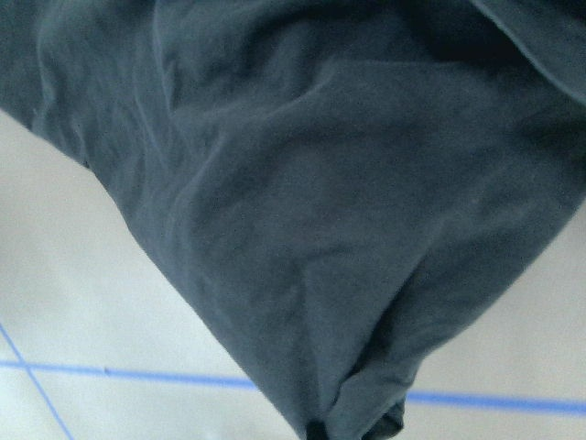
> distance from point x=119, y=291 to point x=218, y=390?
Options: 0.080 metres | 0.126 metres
0.126 metres
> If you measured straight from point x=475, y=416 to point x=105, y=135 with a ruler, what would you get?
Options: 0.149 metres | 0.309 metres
0.309 metres
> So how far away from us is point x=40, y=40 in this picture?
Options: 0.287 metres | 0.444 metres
0.287 metres
